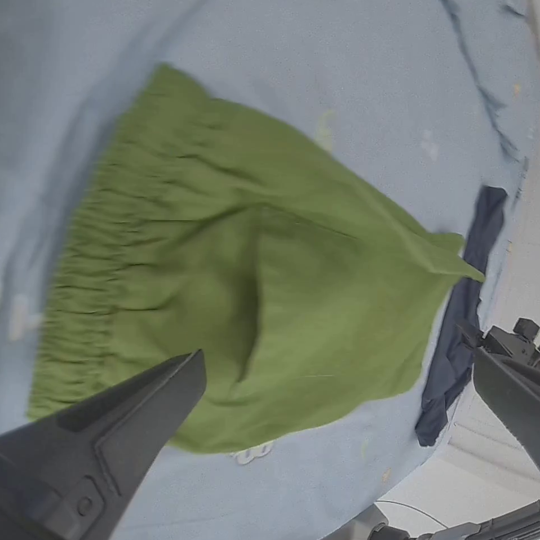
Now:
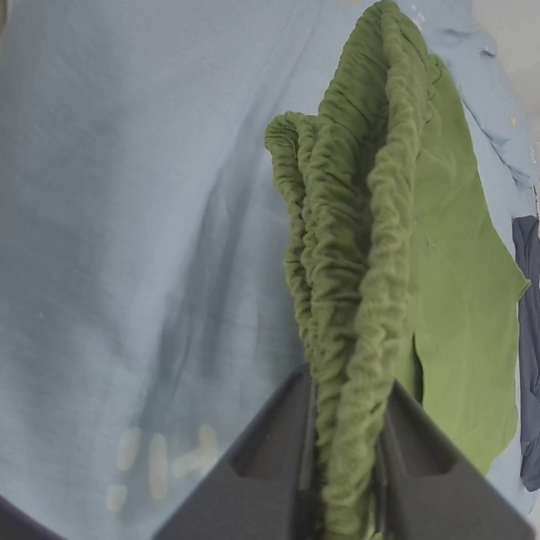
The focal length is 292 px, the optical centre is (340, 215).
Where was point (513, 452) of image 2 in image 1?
[409, 404]
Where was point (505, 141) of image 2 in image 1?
[502, 106]
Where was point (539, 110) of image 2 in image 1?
out of view
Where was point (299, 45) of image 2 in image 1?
out of view
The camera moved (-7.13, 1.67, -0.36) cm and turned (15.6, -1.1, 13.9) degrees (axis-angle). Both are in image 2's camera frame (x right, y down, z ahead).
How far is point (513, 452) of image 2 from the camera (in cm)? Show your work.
In image 1: (409, 404)
Lens distortion: too large to triangulate
Estimated depth: about 39.3 cm
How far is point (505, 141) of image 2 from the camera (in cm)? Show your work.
In image 1: (502, 106)
Lens distortion: too large to triangulate
Estimated depth: about 61.9 cm
